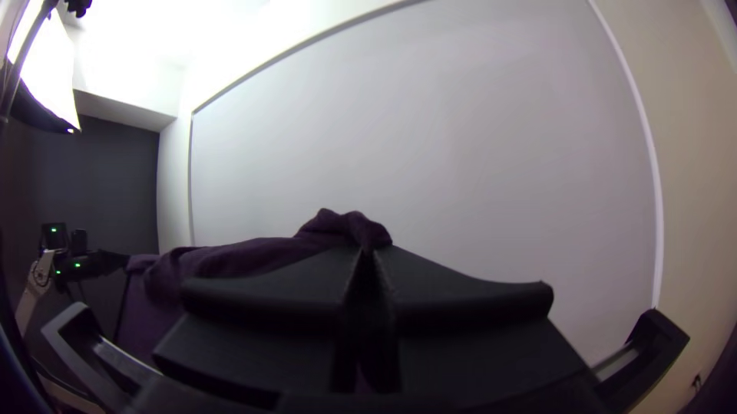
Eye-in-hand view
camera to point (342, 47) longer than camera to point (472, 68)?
yes
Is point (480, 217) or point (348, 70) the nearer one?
point (480, 217)
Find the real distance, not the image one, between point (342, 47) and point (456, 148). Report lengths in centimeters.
around 51.8 centimeters
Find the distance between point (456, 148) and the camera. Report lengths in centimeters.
around 66.4 centimeters
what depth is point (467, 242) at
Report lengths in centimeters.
around 63.5 centimeters
